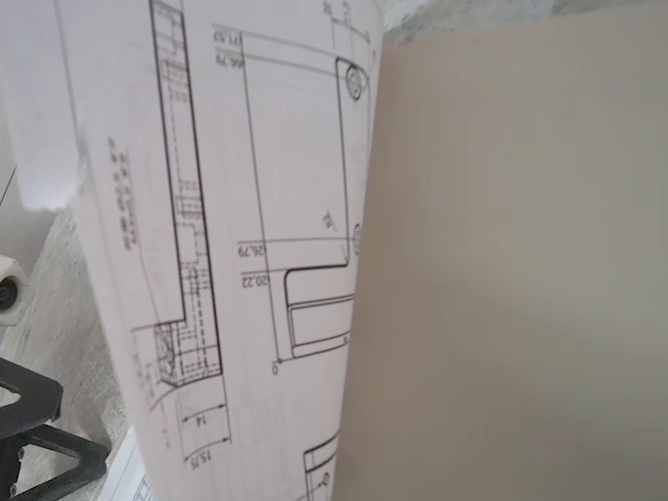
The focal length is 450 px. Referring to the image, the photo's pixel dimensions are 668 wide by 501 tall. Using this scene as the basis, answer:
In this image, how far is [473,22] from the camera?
0.182 metres

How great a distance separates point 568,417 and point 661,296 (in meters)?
0.029

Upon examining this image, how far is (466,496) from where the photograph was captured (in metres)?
0.114

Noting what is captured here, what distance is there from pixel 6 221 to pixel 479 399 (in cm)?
53.6

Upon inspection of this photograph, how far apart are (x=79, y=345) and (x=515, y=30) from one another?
0.954ft

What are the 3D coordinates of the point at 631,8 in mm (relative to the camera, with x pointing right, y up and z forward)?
(72, 56, 150)

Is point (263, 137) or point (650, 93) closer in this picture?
point (263, 137)

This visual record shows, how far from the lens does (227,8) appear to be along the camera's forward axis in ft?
0.339

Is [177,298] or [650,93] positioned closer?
[177,298]

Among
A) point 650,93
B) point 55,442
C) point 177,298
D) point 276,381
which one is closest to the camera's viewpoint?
point 177,298

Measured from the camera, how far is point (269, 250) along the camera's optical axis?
0.113m

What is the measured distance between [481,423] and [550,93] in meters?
0.090

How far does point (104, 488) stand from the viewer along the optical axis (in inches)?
7.97

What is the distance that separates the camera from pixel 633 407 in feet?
0.348

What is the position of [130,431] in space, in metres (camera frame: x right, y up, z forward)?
(-0.107, -0.089, 0.209)

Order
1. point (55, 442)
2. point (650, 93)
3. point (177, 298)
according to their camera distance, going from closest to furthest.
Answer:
point (177, 298) → point (650, 93) → point (55, 442)

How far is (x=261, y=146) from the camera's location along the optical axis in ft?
0.370

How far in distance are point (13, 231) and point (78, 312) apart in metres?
0.245

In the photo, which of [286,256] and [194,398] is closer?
[194,398]

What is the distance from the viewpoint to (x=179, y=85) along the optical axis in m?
0.092

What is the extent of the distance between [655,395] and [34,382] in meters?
0.197

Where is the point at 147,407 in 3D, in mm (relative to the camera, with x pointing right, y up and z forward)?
(-36, -29, 79)

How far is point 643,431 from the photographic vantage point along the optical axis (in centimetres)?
10.4
